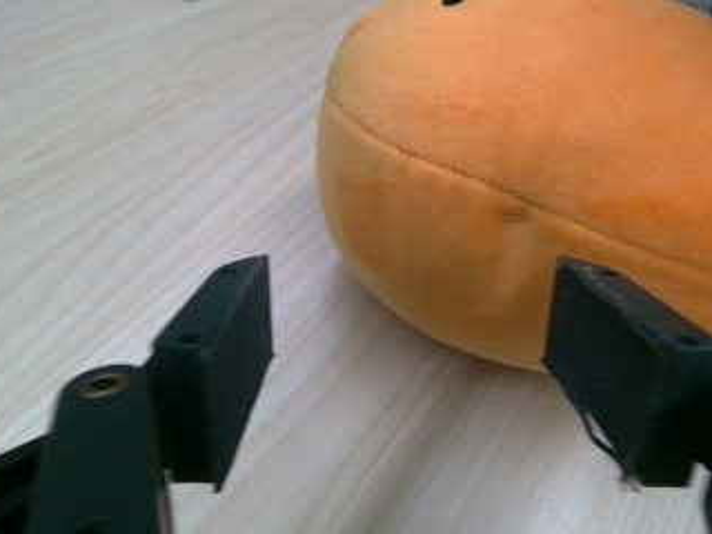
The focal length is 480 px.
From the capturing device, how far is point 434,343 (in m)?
0.177

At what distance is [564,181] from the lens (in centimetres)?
10.8

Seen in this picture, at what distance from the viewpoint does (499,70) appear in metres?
0.121

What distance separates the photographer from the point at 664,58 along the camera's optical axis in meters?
0.118

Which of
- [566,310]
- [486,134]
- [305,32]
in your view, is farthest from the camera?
[305,32]

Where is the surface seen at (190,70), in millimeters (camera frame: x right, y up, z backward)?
(-94, 112, -275)

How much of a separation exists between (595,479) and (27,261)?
0.221 metres

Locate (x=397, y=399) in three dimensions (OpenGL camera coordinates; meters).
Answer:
(0.014, -0.045, -0.164)

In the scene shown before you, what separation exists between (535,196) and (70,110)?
248mm

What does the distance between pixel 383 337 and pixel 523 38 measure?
0.350ft

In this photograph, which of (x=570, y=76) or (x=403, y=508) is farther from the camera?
(x=403, y=508)

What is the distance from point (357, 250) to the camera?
145 millimetres

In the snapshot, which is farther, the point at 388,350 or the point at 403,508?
the point at 388,350

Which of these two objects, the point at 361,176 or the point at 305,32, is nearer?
the point at 361,176

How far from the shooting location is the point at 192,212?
21.1 centimetres

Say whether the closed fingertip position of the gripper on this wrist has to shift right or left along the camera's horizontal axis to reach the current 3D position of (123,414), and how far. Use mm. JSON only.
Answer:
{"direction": "left", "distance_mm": 42}

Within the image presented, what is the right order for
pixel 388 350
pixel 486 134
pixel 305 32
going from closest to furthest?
pixel 486 134 → pixel 388 350 → pixel 305 32

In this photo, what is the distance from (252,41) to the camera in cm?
29.5

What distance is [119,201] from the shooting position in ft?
0.702

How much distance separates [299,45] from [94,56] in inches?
4.68

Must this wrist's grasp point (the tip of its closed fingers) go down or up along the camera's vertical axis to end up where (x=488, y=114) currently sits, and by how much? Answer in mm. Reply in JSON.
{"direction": "up", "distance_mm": 44}

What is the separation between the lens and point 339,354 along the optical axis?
173mm

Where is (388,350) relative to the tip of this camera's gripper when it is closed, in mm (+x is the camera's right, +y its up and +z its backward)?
(-2, -24, -63)

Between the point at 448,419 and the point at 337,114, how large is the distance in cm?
10.4

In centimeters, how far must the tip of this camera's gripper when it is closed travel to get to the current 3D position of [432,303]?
2.9

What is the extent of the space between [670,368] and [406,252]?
0.255ft

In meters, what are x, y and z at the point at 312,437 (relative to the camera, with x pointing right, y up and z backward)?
(-0.014, -0.055, -0.156)
